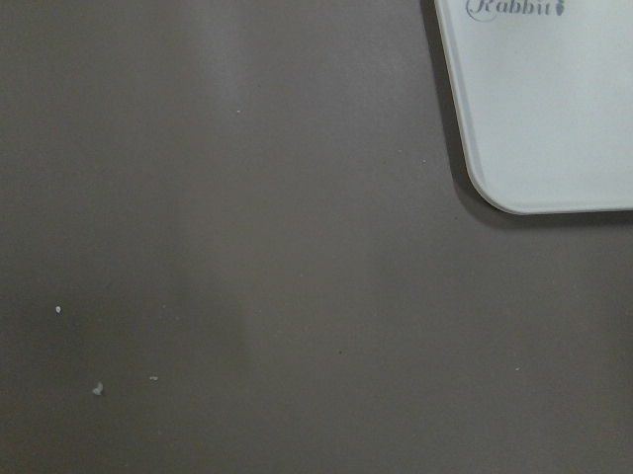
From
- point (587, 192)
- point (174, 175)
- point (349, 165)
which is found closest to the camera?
point (174, 175)

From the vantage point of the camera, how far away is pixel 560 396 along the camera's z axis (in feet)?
0.927

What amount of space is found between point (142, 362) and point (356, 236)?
14.3cm

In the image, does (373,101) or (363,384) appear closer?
(363,384)

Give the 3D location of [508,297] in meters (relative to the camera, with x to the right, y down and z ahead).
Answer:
(0.123, 0.037, 0.295)

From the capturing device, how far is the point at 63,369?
243 mm

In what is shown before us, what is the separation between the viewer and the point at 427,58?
33.5 centimetres

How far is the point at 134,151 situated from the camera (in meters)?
0.281

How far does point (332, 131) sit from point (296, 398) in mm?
170

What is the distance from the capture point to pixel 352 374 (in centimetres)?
26.6

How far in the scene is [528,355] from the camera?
11.27 inches

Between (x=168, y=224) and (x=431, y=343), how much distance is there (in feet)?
0.567

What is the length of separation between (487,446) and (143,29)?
0.339 metres

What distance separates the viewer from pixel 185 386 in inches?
9.86

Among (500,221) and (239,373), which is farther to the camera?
(500,221)

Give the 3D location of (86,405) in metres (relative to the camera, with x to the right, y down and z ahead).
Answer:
(-0.121, 0.087, 0.241)

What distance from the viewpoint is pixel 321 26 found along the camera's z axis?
0.327 meters

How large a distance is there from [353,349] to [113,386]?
0.437ft

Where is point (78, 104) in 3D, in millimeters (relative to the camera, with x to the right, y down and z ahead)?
(-147, -84, 283)

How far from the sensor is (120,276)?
0.854ft

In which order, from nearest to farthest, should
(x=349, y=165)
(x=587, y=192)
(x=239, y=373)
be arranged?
(x=239, y=373)
(x=349, y=165)
(x=587, y=192)

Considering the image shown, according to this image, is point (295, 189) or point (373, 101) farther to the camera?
point (373, 101)

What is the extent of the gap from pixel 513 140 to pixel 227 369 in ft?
0.809
